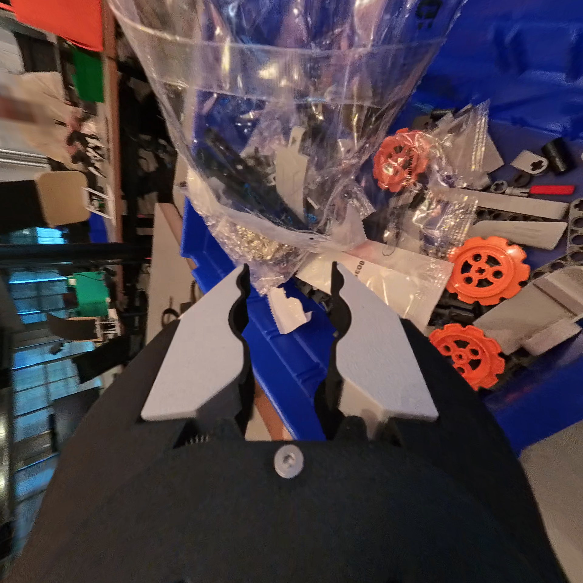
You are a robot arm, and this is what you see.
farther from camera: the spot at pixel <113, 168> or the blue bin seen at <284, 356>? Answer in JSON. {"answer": "spot at pixel <113, 168>"}
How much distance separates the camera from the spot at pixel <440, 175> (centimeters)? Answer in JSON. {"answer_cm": 15.6}
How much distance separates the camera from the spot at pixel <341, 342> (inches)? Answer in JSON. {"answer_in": 3.2}
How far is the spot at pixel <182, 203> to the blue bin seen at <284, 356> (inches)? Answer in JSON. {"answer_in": 18.4}
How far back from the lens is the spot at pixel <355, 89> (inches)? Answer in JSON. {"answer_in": 3.3}
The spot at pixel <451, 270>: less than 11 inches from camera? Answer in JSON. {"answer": true}
